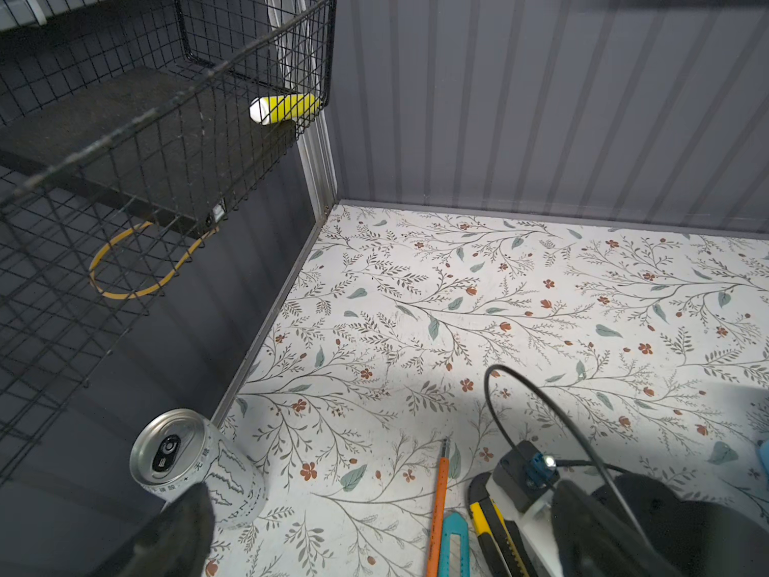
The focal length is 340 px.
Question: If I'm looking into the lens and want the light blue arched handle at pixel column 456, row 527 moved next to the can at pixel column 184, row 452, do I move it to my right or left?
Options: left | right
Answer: right

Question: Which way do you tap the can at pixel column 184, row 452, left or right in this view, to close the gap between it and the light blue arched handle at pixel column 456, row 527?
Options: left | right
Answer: right

